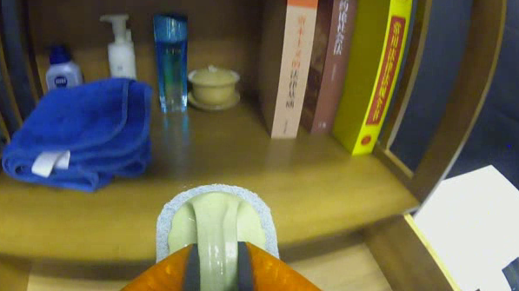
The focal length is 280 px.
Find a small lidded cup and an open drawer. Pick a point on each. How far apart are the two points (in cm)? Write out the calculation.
Small lidded cup: at (213, 87), depth ≈ 45.9 cm
Open drawer: at (349, 272), depth ≈ 33.0 cm
Offset across the image ≈ 36.9 cm
Depth offset = 45.9 - 33.0 = 12.9 cm
Total distance = √(offset across the image² + depth offset²) = √(36.9² + 12.9²) = 39.1 cm
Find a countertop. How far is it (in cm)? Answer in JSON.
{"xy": [141, 211], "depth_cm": 28.8}
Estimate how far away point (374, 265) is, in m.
0.335
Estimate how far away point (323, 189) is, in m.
0.324
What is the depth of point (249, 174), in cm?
35.1
